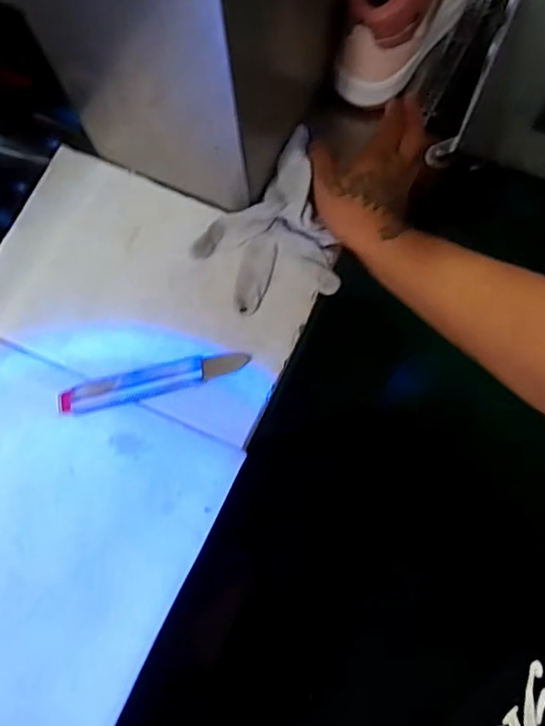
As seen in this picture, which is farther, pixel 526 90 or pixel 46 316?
pixel 526 90

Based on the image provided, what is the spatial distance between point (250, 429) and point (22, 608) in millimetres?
237

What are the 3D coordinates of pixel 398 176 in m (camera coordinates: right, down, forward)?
(0.114, -0.169, 0.513)

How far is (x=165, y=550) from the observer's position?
1.542 feet

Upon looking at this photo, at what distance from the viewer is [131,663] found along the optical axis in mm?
450

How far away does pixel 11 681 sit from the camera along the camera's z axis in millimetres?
452

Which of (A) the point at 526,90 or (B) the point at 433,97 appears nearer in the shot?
(A) the point at 526,90

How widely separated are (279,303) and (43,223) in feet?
0.77

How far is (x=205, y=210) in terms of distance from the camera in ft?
1.81

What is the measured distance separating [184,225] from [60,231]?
0.379 ft

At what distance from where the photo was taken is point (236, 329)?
0.51 meters

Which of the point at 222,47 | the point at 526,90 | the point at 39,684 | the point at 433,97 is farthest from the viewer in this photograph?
the point at 433,97

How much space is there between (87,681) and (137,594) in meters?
0.07

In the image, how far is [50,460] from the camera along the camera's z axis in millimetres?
488

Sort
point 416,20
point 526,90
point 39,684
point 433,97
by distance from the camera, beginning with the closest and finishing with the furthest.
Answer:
point 39,684 → point 416,20 → point 526,90 → point 433,97

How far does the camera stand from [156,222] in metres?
0.54

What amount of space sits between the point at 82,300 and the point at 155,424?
0.14m

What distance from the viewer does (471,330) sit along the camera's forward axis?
447mm

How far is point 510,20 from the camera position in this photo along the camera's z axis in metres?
0.93

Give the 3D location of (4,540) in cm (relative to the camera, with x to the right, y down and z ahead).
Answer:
(-22.6, 14.9, 47.8)

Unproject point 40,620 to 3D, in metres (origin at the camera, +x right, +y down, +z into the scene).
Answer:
(-0.189, 0.210, 0.463)

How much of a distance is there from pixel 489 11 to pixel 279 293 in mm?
1299
